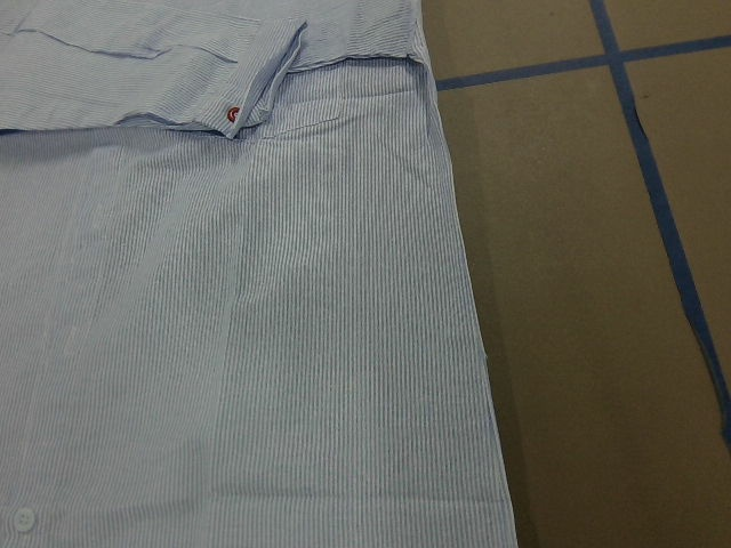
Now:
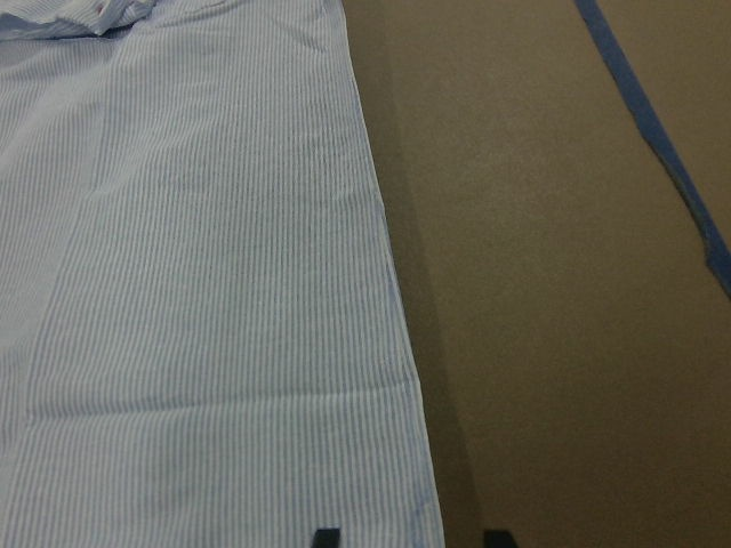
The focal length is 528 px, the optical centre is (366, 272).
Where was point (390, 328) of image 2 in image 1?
[489, 456]
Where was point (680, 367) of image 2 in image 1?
[696, 510]
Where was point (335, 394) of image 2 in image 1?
[446, 502]
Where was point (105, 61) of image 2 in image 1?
[233, 161]
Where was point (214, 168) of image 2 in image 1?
[341, 289]
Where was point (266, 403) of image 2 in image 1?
[395, 503]
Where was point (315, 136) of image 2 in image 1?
[424, 271]
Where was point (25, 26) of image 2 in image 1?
[163, 122]
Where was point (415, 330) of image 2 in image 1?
[505, 456]
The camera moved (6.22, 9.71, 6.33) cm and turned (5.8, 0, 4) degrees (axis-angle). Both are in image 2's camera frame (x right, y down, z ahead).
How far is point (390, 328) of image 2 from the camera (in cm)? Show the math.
Match in image 1: (489, 456)
Lens distortion: small
Without the rotation = (489, 456) rotated by (-5.8, 0, -4) degrees = (509, 509)
Shift in y = 509 - 328 = 181 px
Pixels from centre = 509 - 272 = 237 px
Depth = (focal length * move down - pixels from centre * move ahead) / shift = (528 * 9.71 - 237 * 6.33) / 181 = (5126.88 - 1500.21) / 181 = 3626.67 / 181 = 20.0 cm
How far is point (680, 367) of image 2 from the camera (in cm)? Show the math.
Match in image 1: (696, 510)
Lens distortion: small
Without the rotation = (696, 510) rotated by (-5.8, 0, -4) degrees = (731, 552)
Shift in y = 552 - 367 = 185 px
Pixels from centre = 552 - 272 = 280 px
Depth = (focal length * move down - pixels from centre * move ahead) / shift = (528 * 9.71 - 280 * 6.33) / 185 = (5126.88 - 1772.4) / 185 = 3354.48 / 185 = 18.1 cm
